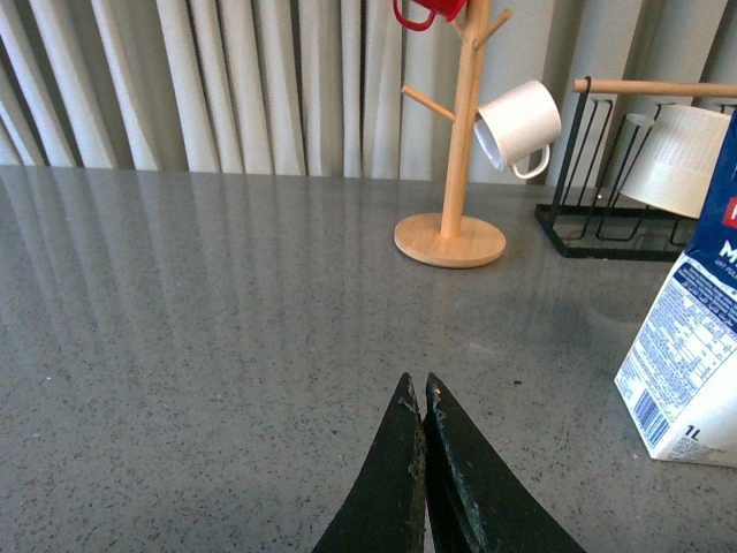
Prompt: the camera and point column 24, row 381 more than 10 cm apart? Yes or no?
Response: yes

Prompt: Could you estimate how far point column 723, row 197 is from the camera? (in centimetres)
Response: 25

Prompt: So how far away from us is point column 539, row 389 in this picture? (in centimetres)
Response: 32

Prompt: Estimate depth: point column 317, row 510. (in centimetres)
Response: 24

